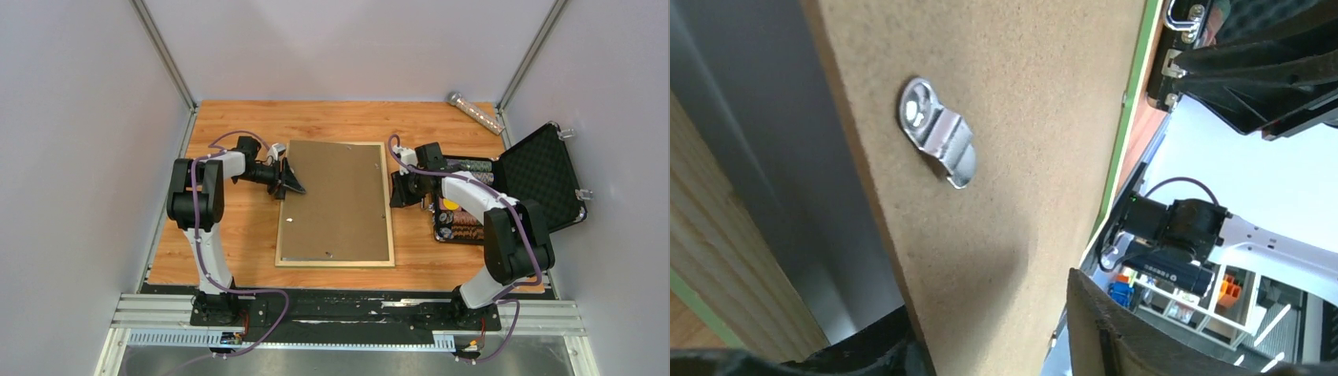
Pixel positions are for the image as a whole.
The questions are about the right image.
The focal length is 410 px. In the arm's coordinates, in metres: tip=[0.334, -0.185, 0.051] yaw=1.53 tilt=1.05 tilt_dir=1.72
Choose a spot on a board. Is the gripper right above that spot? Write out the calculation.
Board: at (1007, 138)
Where the gripper would land: (1005, 271)
Gap right in the picture ≈ 0.000 m
Gap up in the picture ≈ 0.055 m
Picture right, in the arm's axes = (cos(yaw), sin(yaw)) = (cos(1.53), sin(1.53)) = (0.041, 0.999)
Picture up, in the arm's axes = (-sin(yaw), cos(yaw)) = (-0.999, 0.041)
Move = gap right × picture right + gap up × picture up = 0.000 × (0.041, 0.999) + 0.055 × (-0.999, 0.041) = (-0.055, 0.002) m
New position = tip + move = (0.334, -0.185) + (-0.055, 0.002) = (0.279, -0.183) m
Length of the move = √((-0.055)² + 0.002²) = 0.055 m
Lined up (within 0.02 m)? 0.055 ≥ 0.02, so no
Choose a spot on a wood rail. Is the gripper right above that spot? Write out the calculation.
Wood rail: at (672, 214)
Where the gripper would land: (1005, 271)
Gap right in the picture ≈ -0.066 m
Gap up in the picture ≈ 0.058 m
Picture right, in the arm's axes = (cos(yaw), sin(yaw)) = (cos(1.53), sin(1.53)) = (0.041, 0.999)
Picture up, in the arm's axes = (-sin(yaw), cos(yaw)) = (-0.999, 0.041)
Move = gap right × picture right + gap up × picture up = -0.066 × (0.041, 0.999) + 0.058 × (-0.999, 0.041) = (-0.061, -0.064) m
New position = tip + move = (0.334, -0.185) + (-0.061, -0.064) = (0.273, -0.249) m
Length of the move = √((-0.061)² + (-0.064)²) = 0.088 m
Lined up (within 0.02 m)? 0.088 ≥ 0.02, so no
